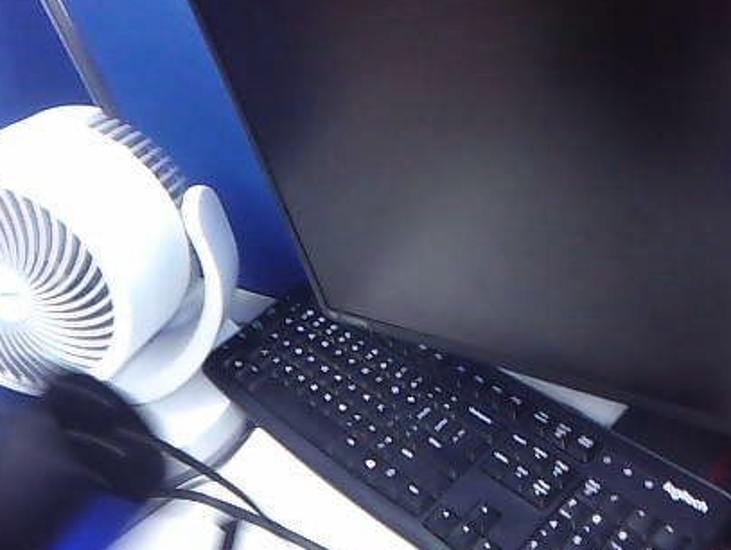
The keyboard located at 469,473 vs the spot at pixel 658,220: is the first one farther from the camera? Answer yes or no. yes
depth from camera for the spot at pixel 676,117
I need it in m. The spot at pixel 676,117 sits about 0.307m away.
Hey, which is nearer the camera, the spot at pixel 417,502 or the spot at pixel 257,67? The spot at pixel 257,67 is closer to the camera.
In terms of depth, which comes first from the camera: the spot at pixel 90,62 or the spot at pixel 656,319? It looks like the spot at pixel 656,319 is nearer.
